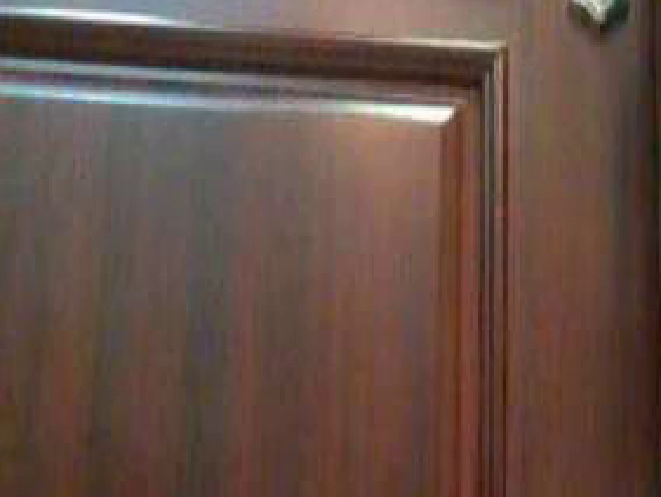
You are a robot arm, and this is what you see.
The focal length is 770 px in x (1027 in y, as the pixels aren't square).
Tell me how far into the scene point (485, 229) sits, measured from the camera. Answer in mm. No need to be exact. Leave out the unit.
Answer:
544
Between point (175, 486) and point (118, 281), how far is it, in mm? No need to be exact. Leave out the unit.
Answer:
111
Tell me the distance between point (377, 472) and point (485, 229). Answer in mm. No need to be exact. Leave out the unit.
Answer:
151
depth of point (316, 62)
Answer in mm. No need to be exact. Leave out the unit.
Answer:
569
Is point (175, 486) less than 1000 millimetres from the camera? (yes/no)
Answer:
yes
